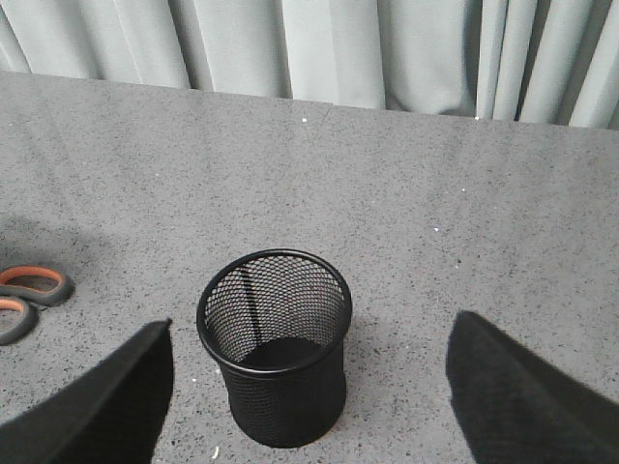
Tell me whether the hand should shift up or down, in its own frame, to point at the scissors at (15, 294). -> Down
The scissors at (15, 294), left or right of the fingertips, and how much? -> Left by 248 millimeters
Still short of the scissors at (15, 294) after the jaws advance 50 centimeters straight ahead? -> No
